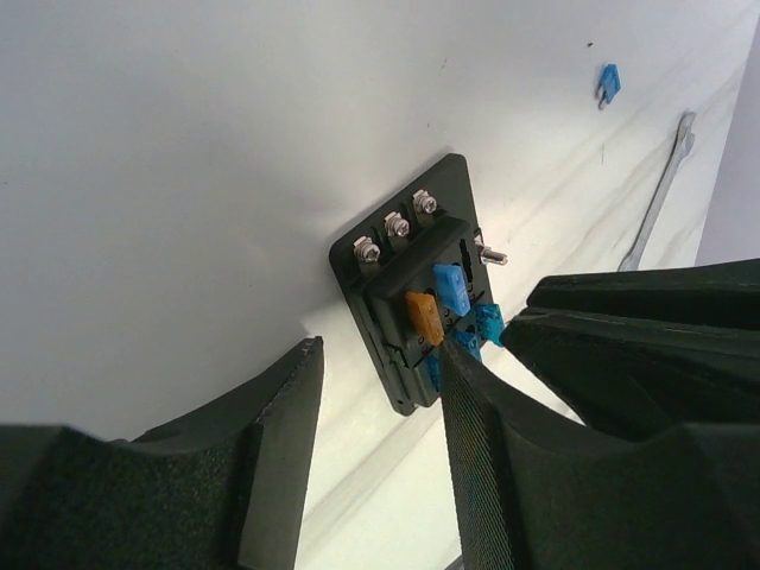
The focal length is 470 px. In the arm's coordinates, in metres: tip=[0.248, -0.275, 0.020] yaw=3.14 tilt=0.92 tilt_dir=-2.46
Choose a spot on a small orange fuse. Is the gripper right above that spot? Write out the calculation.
Small orange fuse: pixel (423, 309)
Going straight down, the gripper lands at: (333, 330)
Gap right in the image ≈ 0.013 m
Gap up in the image ≈ 0.011 m
Image right, in the arm's axes = (cos(yaw), sin(yaw)) = (cos(3.14), sin(3.14)) = (-1.000, 0.002)
Image up, in the arm's axes = (-sin(yaw), cos(yaw)) = (-0.002, -1.000)
Move = gap right · image right + gap up · image up = 0.013 · (-1.000, 0.002) + 0.011 · (-0.002, -1.000) = (-0.013, -0.011) m
Target = tip + move = (0.248, -0.275) + (-0.013, -0.011) = (0.235, -0.286) m
Distance to move = √((-0.013)² + (-0.011)²) = 0.017 m
Lined up (within 0.02 m)? 0.017 < 0.02, so yes
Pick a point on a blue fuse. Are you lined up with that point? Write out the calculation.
Blue fuse: pixel (449, 276)
Going straight down, the gripper lands at: (333, 330)
Gap right in the image ≈ 0.027 m
Gap up in the image ≈ 0.019 m
Image right, in the arm's axes = (cos(yaw), sin(yaw)) = (cos(3.14), sin(3.14)) = (-1.000, 0.002)
Image up, in the arm's axes = (-sin(yaw), cos(yaw)) = (-0.002, -1.000)
Move = gap right · image right + gap up · image up = 0.027 · (-1.000, 0.002) + 0.019 · (-0.002, -1.000) = (-0.027, -0.019) m
Target = tip + move = (0.248, -0.275) + (-0.027, -0.019) = (0.221, -0.294) m
Distance to move = √((-0.027)² + (-0.019)²) = 0.033 m
Lined up (within 0.02 m)? 0.033 ≥ 0.02, so no
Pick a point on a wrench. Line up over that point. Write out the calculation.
Wrench: pixel (684, 139)
Going straight down, the gripper lands at: (333, 330)
Gap right in the image ≈ 0.375 m
Gap up in the image ≈ 0.051 m
Image right, in the arm's axes = (cos(yaw), sin(yaw)) = (cos(3.14), sin(3.14)) = (-1.000, 0.002)
Image up, in the arm's axes = (-sin(yaw), cos(yaw)) = (-0.002, -1.000)
Move = gap right · image right + gap up · image up = 0.375 · (-1.000, 0.002) + 0.051 · (-0.002, -1.000) = (-0.375, -0.050) m
Target = tip + move = (0.248, -0.275) + (-0.375, -0.050) = (-0.127, -0.325) m
Distance to move = √((-0.375)² + (-0.050)²) = 0.378 m
Lined up to begin with (within 0.02 m)? 0.378 ≥ 0.02, so no
